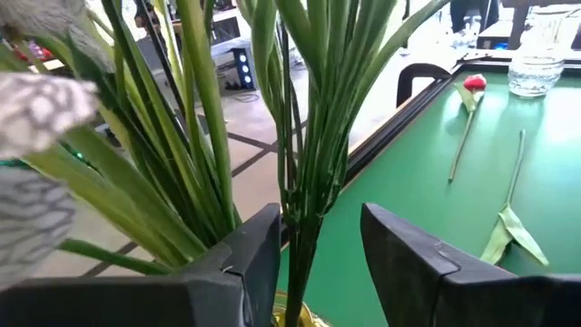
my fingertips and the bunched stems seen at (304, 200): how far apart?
My estimate: 0.014 m.
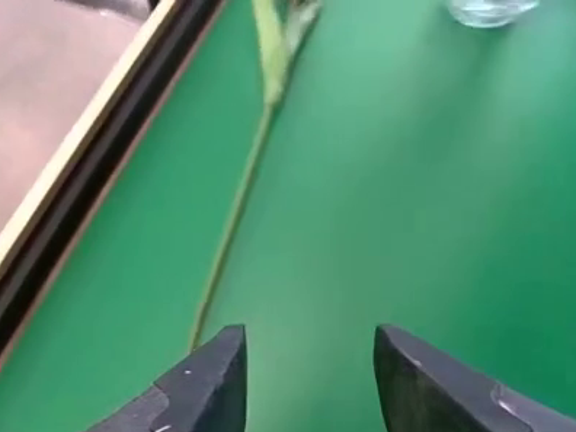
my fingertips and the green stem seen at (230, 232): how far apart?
My estimate: 0.191 m.
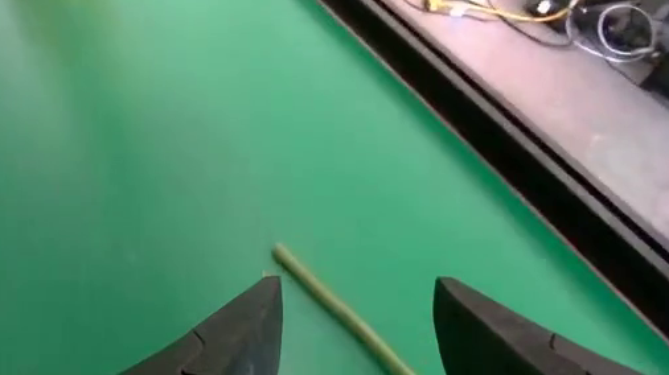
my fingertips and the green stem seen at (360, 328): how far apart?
My estimate: 0.041 m.
